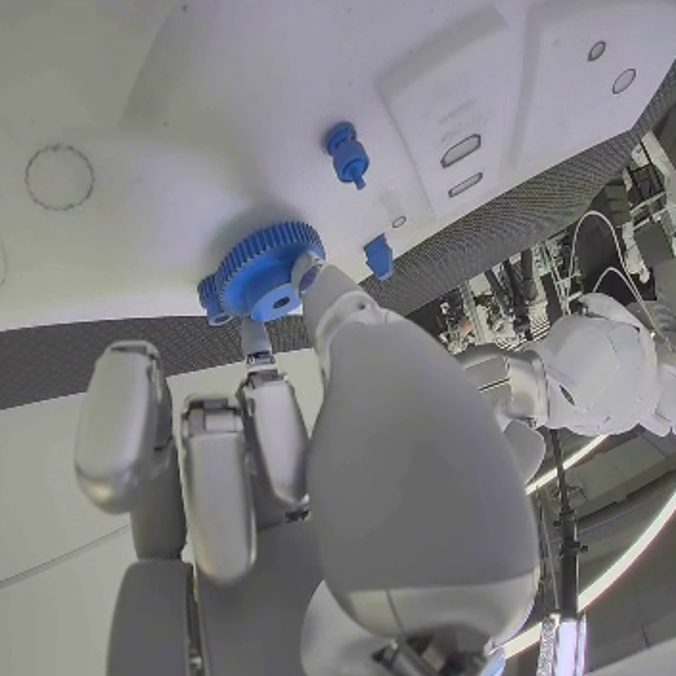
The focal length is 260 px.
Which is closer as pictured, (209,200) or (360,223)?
(209,200)

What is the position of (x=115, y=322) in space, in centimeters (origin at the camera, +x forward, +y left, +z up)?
(13.2, 14.4, 1.1)

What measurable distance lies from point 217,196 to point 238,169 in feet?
0.05

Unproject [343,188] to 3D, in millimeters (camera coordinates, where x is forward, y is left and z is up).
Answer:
(124, -3, 60)

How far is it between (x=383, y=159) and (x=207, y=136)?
0.08 metres

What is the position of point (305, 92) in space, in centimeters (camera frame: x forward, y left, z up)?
(7.0, 1.0, 6.4)

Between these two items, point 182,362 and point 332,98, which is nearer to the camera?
point 332,98

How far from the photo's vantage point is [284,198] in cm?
11.3

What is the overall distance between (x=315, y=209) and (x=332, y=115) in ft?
0.16

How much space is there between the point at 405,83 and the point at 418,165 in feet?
0.16

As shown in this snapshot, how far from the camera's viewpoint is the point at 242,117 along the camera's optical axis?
6.9 centimetres

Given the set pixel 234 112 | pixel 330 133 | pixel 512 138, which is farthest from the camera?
pixel 512 138

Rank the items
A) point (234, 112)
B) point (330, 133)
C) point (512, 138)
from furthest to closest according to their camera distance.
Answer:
point (512, 138)
point (330, 133)
point (234, 112)

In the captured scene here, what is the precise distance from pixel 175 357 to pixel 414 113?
0.849 feet

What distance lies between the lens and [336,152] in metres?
0.09

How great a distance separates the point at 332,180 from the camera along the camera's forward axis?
0.378 ft

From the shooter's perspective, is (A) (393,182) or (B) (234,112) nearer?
(B) (234,112)

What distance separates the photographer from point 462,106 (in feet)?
0.30

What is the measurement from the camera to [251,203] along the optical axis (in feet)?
0.35

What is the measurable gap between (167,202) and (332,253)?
11.9cm

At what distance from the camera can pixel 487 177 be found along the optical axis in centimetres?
15.0

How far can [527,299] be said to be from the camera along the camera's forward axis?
1.980 ft

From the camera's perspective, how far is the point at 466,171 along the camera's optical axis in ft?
0.46
